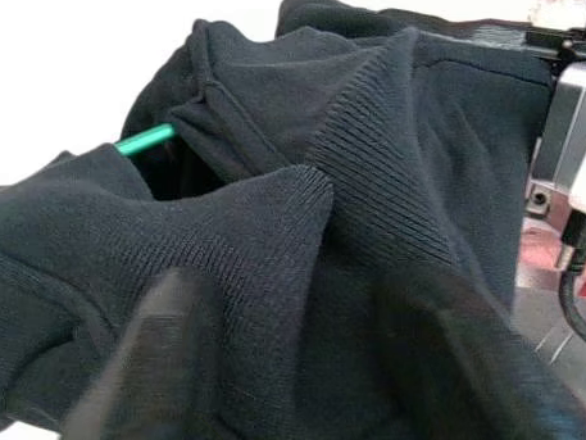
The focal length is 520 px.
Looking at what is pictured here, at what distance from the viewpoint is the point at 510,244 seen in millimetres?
139

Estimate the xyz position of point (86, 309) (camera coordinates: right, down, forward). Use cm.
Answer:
(-4.7, 2.0, 11.4)

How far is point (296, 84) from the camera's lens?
154mm

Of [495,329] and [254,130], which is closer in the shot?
[495,329]

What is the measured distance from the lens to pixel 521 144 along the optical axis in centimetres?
15.5

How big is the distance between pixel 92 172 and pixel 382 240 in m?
0.09

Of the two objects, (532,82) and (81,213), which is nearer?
(81,213)

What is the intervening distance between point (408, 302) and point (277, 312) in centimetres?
2.5

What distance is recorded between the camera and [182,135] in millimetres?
170

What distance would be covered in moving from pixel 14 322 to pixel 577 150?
16.8 cm

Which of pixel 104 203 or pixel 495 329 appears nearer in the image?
pixel 495 329

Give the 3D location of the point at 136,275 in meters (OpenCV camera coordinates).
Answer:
(-0.033, 0.012, 0.108)

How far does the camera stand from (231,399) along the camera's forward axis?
3.70 inches

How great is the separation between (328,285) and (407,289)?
2.2 cm

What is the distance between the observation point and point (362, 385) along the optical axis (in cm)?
9.8

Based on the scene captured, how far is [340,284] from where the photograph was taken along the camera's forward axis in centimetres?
10.9

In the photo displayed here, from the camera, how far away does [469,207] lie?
140 millimetres
